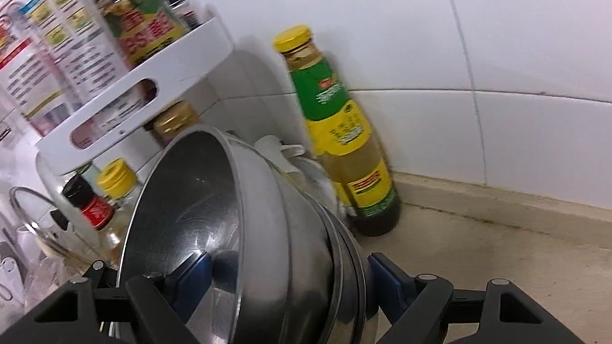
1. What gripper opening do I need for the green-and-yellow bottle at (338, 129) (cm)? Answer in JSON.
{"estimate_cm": 6.5}
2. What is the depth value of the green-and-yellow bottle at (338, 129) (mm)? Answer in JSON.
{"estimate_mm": 326}
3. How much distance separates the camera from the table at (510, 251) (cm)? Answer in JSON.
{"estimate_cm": 30.6}
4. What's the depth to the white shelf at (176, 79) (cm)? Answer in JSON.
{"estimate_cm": 25.3}
